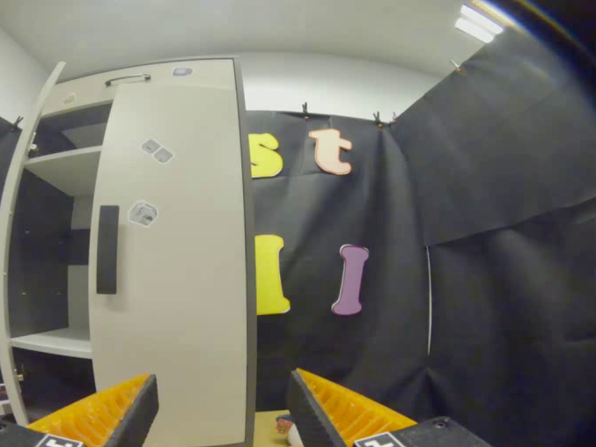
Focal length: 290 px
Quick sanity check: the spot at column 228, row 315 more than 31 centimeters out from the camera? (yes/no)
Yes
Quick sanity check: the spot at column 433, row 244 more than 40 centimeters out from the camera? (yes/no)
Yes
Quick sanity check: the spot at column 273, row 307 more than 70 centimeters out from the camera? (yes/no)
Yes
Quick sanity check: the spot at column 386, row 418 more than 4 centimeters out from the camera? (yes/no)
Yes
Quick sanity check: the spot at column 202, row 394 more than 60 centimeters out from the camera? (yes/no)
No
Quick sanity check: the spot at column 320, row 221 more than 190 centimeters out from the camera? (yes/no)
No
